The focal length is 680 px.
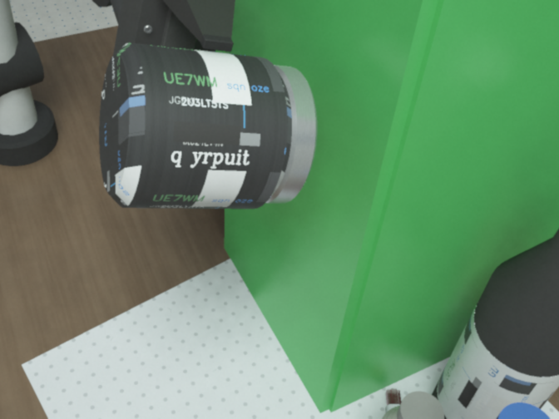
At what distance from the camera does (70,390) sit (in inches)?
23.21

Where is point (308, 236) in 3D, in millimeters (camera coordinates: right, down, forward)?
(21, 20, 490)

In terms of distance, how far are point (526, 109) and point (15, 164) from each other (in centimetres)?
57.5

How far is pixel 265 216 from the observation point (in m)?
0.56

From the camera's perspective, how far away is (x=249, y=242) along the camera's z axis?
2.036 feet

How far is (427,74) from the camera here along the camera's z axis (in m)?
0.32

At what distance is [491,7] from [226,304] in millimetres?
422

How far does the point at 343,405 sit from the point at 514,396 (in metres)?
0.16

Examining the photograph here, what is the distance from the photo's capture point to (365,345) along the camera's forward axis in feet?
1.71

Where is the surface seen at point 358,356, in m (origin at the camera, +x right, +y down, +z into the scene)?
(0.062, 0.115, 0.531)

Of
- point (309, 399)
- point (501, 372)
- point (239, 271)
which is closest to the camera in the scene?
point (501, 372)

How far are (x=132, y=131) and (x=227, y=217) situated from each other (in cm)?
35.3

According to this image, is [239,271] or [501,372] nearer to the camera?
[501,372]

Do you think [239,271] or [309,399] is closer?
[309,399]

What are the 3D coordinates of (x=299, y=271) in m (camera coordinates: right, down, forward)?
(0.015, 0.049, 0.530)

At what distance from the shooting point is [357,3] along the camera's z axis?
0.34 metres

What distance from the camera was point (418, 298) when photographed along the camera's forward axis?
0.51 metres

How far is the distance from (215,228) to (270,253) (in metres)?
0.16

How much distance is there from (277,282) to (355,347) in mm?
100

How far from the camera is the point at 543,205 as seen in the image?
1.625 feet

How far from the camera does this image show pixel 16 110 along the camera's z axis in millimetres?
730

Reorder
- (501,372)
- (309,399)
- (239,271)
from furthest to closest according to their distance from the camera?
1. (239,271)
2. (309,399)
3. (501,372)

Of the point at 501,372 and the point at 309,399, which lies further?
the point at 309,399
